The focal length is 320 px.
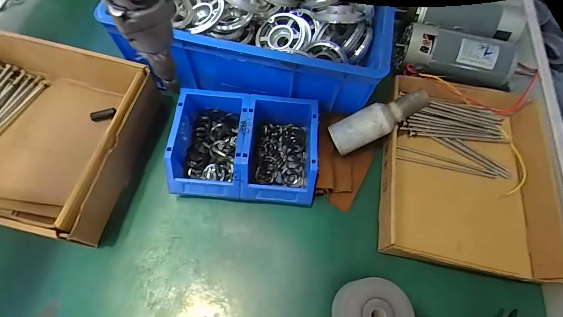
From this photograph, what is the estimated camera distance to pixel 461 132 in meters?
0.545

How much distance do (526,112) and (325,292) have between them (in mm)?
456

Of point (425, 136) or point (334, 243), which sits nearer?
point (334, 243)

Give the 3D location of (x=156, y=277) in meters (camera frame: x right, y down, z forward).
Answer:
(-0.174, 0.166, 0.443)

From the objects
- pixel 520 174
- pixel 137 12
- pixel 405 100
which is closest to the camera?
pixel 137 12

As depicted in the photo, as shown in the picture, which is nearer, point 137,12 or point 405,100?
point 137,12

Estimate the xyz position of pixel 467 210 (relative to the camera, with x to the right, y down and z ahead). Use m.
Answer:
(0.309, 0.087, 0.526)

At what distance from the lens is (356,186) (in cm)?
50.4

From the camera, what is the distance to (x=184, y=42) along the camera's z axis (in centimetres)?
44.1

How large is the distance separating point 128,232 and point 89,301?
0.098m

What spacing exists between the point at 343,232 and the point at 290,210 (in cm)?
8.7

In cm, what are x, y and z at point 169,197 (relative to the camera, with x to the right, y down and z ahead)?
(-17.3, 6.1, 49.2)

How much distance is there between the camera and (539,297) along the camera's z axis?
46.5 centimetres

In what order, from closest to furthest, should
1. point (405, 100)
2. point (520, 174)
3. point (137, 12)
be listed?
1. point (137, 12)
2. point (405, 100)
3. point (520, 174)

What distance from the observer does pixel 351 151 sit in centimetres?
51.5

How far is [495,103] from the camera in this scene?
54.8cm

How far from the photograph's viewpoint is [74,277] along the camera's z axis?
0.433 meters

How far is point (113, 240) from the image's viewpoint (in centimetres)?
45.6

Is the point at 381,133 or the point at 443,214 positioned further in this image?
the point at 443,214

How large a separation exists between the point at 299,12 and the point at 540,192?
482mm

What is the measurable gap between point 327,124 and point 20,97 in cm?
51.5

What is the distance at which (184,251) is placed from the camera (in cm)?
45.8

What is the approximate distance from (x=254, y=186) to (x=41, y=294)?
0.312 meters
